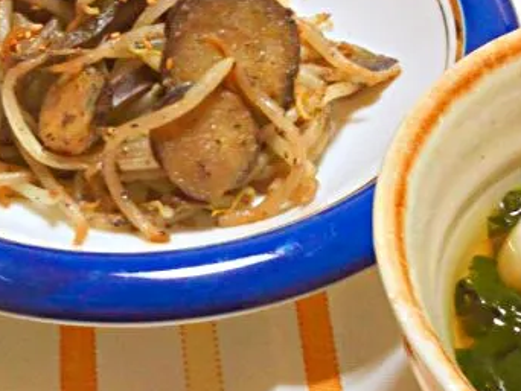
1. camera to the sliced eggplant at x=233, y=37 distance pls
roughly 40.9 cm
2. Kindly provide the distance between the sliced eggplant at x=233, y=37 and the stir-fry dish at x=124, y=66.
roughly 3.7 cm
